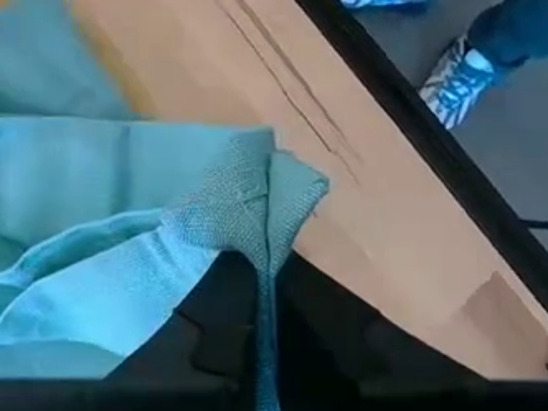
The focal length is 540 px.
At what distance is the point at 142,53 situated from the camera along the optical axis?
0.230m

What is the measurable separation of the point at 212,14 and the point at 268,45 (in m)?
0.030

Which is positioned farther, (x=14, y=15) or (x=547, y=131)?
(x=547, y=131)

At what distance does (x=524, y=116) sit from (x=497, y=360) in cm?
101.3

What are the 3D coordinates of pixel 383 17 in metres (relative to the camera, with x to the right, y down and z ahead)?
(0.218, -0.381, 1.096)

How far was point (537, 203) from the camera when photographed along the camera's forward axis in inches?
44.14

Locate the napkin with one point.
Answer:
(248, 220)

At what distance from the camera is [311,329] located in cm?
7.3

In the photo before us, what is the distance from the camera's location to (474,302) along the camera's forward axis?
254mm

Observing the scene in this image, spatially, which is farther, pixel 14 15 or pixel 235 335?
pixel 14 15

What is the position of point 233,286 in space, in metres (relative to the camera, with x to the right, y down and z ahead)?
(-0.007, 0.013, 0.084)

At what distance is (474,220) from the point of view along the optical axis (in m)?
0.261

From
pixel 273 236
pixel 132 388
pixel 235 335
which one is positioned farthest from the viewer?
pixel 273 236

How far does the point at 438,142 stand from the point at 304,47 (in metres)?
0.077

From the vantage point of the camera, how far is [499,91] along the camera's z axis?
1.141 meters

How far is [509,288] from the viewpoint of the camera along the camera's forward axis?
260 mm

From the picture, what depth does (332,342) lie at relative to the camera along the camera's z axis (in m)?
0.068

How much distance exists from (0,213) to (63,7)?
0.310 feet
